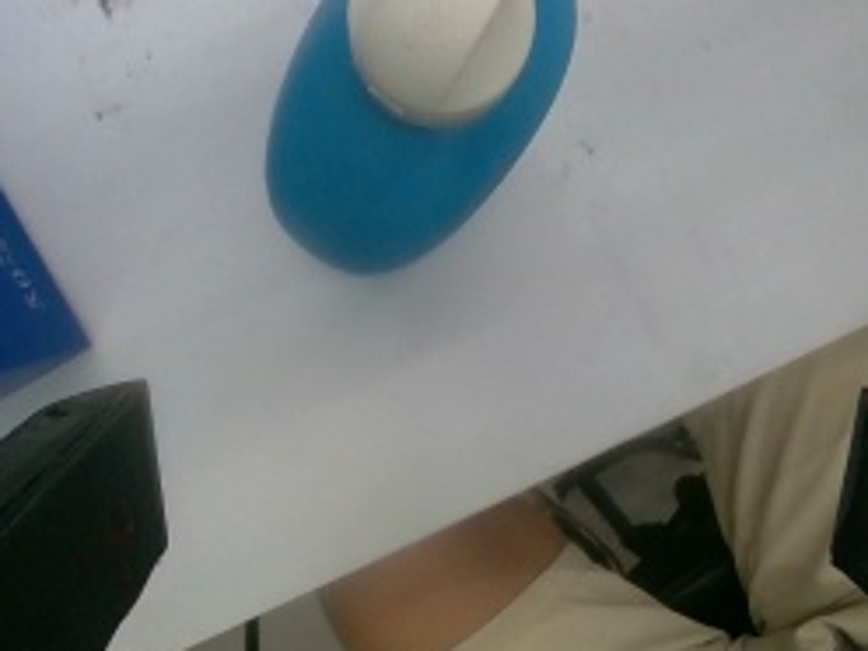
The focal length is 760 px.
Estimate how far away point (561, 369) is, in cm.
34.2
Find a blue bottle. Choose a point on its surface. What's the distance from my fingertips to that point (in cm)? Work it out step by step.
Where the fingertips would meet: pixel (485, 416), depth ≈ 11.4 cm
Blue bottle: pixel (407, 120), depth ≈ 14.5 cm
Forward = object depth − fingertip depth = 14.5 − 11.4 = 3.1 cm
Right of the fingertips ≈ -1.2 cm
Down from the fingertips ≈ -5.4 cm
Total distance = √(forward² + right² + down²) = √(3.1² + (-1.2)² + (-5.4)²) = 6.3 cm
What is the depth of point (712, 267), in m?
0.341
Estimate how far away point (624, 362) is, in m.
0.344
